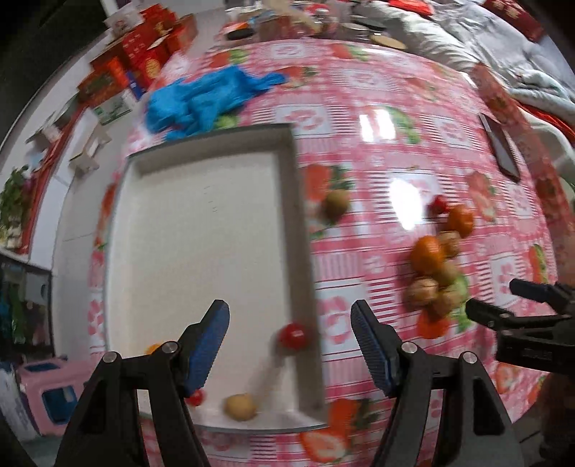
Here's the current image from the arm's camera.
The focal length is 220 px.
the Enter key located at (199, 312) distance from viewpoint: not in the image
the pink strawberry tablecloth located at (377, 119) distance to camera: 263 millimetres
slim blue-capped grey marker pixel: not in view
